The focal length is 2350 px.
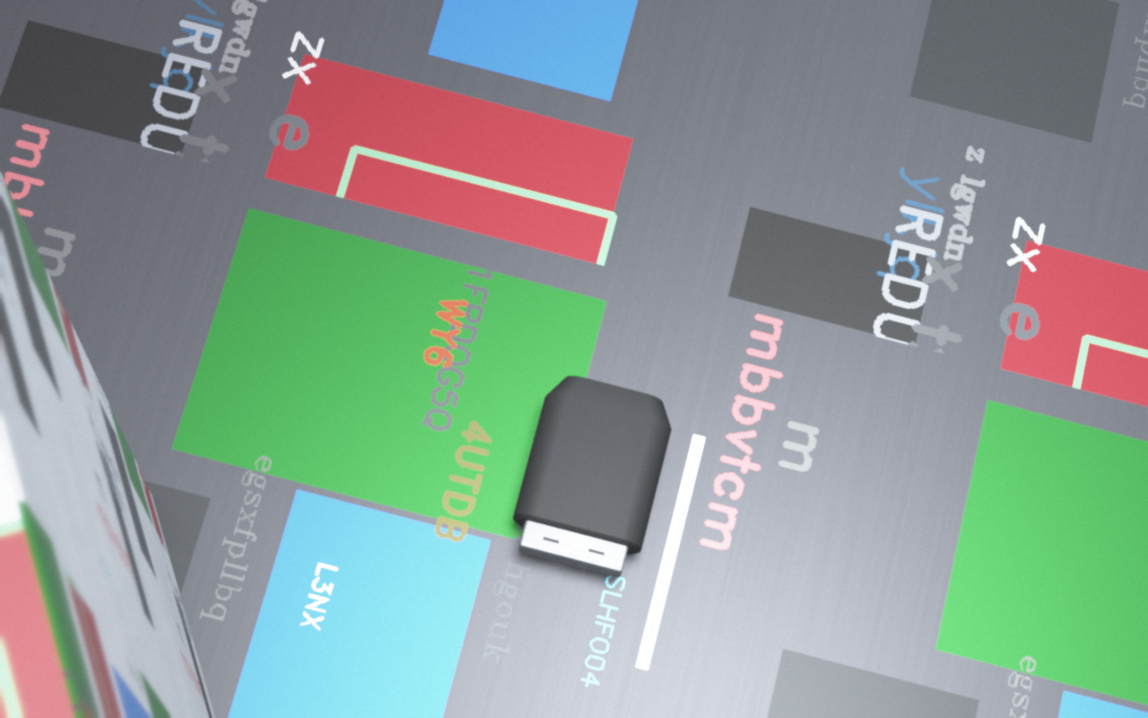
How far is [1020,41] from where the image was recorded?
0.609m

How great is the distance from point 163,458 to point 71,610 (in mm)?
301

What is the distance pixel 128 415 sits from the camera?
0.566 meters

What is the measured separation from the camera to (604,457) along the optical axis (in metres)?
0.556

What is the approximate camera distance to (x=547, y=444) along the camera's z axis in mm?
556

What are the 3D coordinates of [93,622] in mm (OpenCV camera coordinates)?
(-59, 32, 290)

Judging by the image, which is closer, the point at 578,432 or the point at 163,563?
the point at 163,563

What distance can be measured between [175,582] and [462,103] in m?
0.141

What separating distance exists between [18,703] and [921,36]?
16.21 inches

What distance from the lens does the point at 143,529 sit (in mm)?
476

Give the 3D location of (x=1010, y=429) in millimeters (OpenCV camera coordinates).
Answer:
(107, 17, 577)

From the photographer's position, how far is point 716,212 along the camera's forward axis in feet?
1.936

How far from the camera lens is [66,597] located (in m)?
0.265

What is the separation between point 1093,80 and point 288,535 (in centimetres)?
23.7

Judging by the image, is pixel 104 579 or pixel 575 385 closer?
pixel 104 579

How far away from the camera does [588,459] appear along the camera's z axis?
555 millimetres

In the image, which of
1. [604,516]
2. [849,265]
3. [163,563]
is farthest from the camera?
[849,265]
